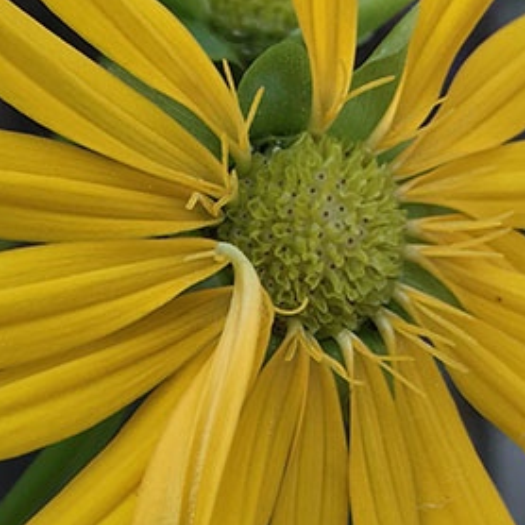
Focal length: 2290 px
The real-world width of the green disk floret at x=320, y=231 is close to 1.6 centimeters.
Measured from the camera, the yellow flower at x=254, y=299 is 17.9 centimeters away.
